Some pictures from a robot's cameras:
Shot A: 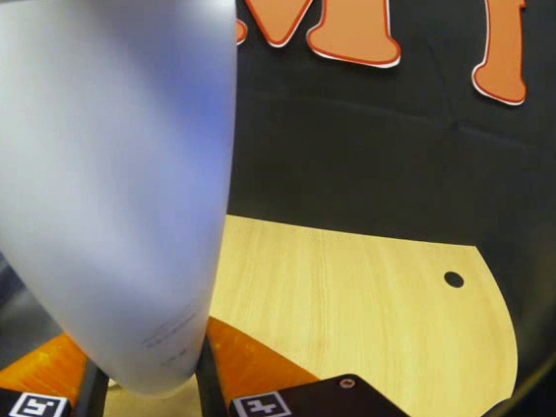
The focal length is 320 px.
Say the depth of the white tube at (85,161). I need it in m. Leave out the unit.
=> 0.040
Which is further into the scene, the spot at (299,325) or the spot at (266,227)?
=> spot at (266,227)
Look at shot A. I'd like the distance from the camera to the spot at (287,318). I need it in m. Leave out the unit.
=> 0.468
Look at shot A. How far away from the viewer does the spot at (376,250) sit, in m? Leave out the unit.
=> 0.653
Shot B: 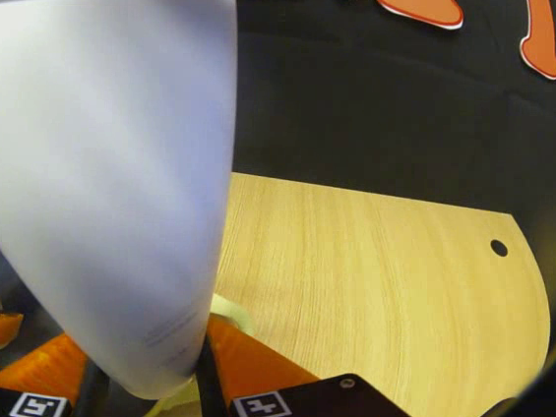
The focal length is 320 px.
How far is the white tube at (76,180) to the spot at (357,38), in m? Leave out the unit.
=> 0.489
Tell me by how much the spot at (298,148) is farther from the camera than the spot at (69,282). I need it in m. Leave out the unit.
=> 0.528
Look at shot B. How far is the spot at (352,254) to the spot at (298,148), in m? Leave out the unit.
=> 0.233
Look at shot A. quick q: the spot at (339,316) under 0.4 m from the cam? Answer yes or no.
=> No.
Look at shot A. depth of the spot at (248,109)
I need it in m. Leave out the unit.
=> 0.516
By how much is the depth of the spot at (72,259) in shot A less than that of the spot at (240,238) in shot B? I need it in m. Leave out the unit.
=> 0.443
